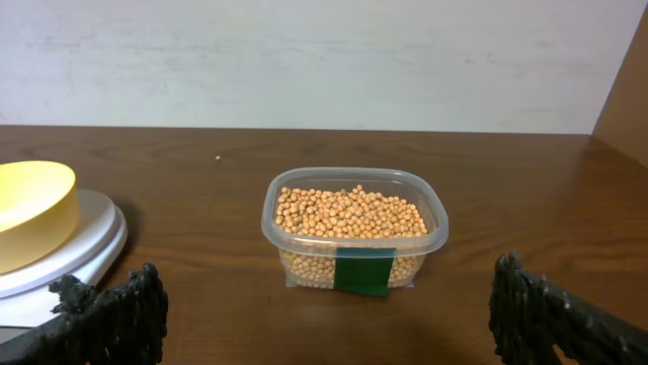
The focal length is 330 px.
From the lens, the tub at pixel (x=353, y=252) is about 24.9 cm away.
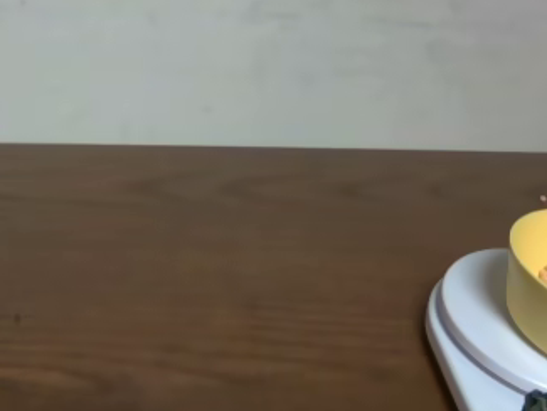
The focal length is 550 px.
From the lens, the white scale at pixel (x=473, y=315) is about 32.8 cm away.
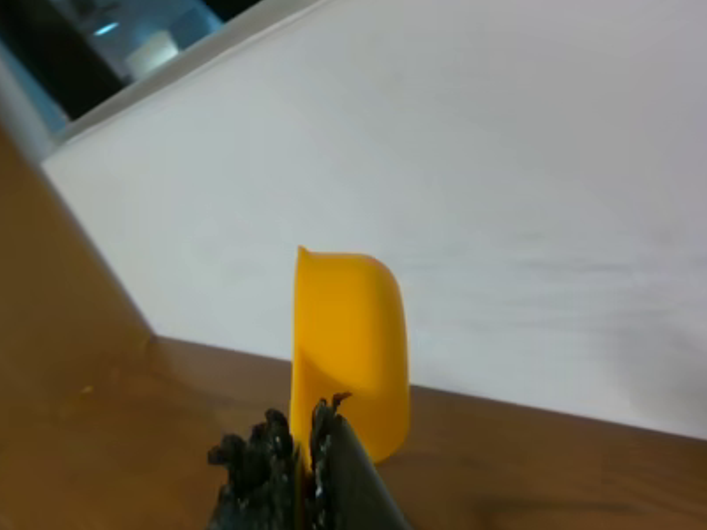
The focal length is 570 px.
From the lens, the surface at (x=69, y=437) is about 78.3 cm away.
